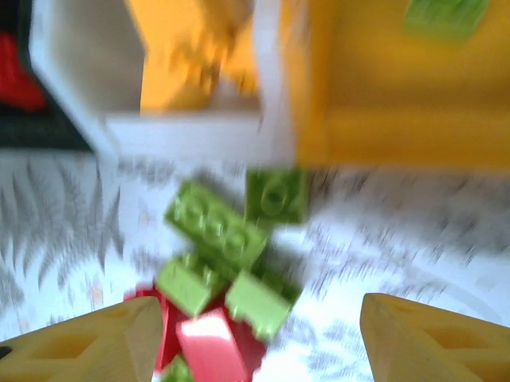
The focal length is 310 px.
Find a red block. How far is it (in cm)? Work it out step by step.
Position in the image: (221, 352)
Opposite edges: (187, 362), (253, 337)
Size in pixels = √((253 - 187)² + (362 - 337)²) = 71 px
Actual size ≈ 3.8 cm
Distance from the camera = focal length · actual size / size in pixels = 310 · 3.8 / 71 = 16.6 cm
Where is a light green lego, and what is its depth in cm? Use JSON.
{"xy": [456, 19], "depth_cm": 14.0}
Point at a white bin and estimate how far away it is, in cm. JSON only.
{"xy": [85, 47], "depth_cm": 16.1}
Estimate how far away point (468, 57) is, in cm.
15.5
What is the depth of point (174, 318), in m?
0.173
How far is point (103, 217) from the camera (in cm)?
22.7
